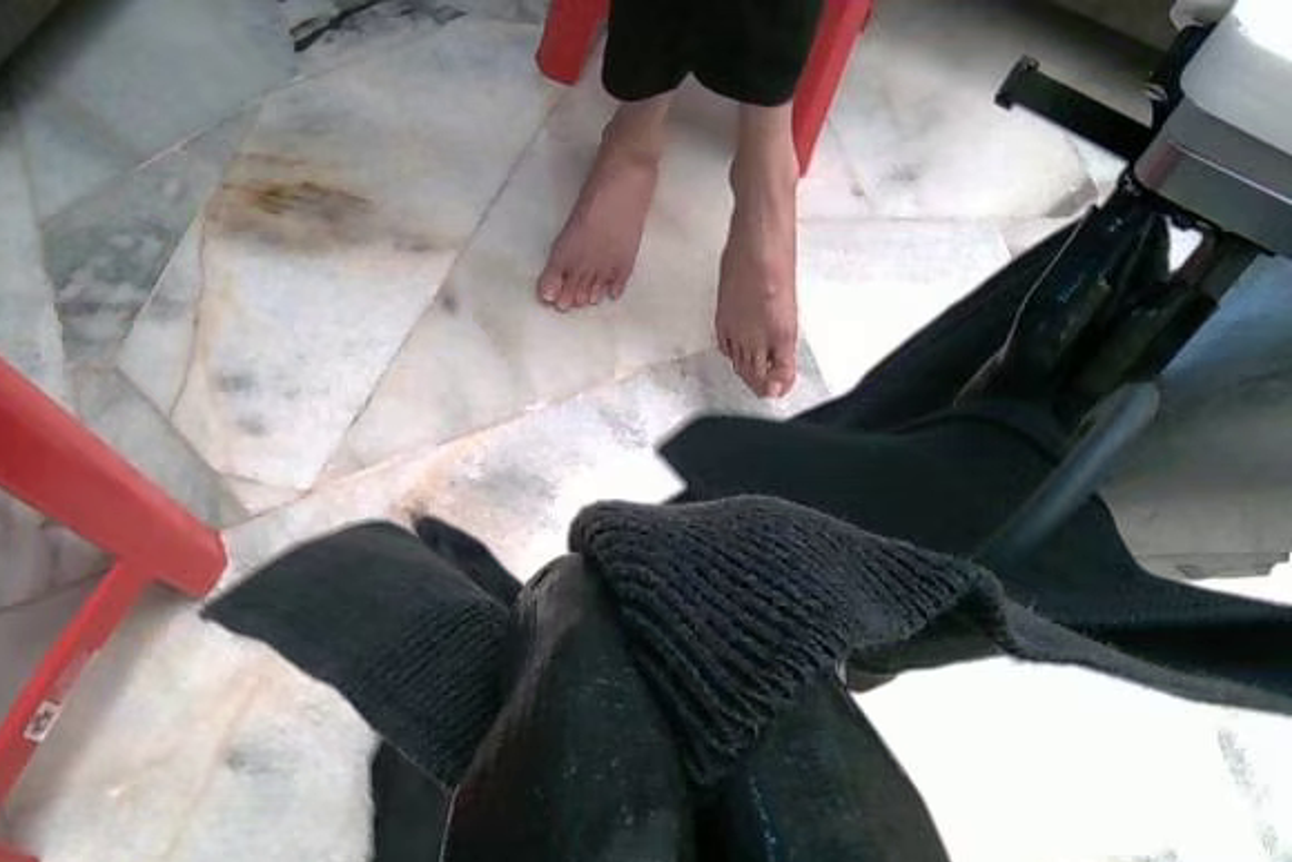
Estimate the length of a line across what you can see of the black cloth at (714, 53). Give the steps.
Physical span ≈ 17.2 cm
Edges: (604, 53), (807, 53)
Span in the image = 807 - 604 = 203 px
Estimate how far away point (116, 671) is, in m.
0.691
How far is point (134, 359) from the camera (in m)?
0.790
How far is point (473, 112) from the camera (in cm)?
93.8
